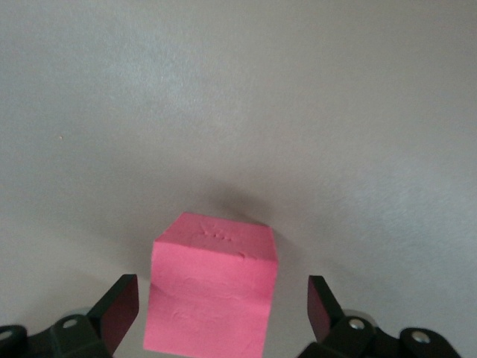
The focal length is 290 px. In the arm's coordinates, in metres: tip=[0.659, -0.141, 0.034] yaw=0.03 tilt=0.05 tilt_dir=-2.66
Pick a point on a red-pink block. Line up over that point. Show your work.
Red-pink block: at (216, 265)
Going straight down, the gripper lands at: (222, 291)
Gap right in the picture ≈ 0.000 m
Gap up in the picture ≈ 0.024 m
Picture right, in the arm's axes = (cos(yaw), sin(yaw)) = (cos(0.03), sin(0.03)) = (1.000, 0.030)
Picture up, in the arm's axes = (-sin(yaw), cos(yaw)) = (-0.030, 1.000)
Move = gap right · picture right + gap up · picture up = 0.000 · (1.000, 0.030) + 0.024 · (-0.030, 1.000) = (-0.001, 0.024) m
Goal = tip + move = (0.659, -0.141) + (-0.001, 0.024) = (0.658, -0.117) m
Length of the move = √((-0.001)² + 0.024²) = 0.024 m
Lined up before the move (within 0.02 m)? 0.024 ≥ 0.02, so no
